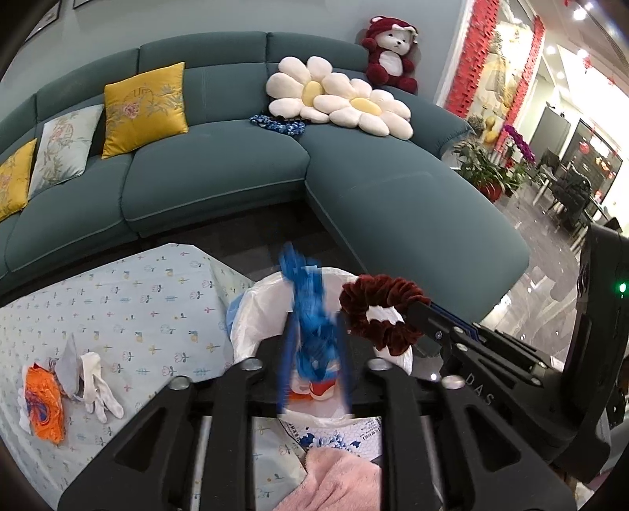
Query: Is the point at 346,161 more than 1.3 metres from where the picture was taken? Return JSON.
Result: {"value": false}
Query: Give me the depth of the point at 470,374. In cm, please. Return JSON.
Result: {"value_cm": 8.2}
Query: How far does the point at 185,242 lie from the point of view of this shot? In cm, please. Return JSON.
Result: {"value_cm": 96.6}
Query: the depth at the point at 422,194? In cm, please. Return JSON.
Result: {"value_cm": 70.8}
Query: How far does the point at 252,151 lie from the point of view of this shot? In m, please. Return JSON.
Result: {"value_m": 0.790}
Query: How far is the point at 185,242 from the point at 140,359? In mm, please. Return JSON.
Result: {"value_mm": 797}
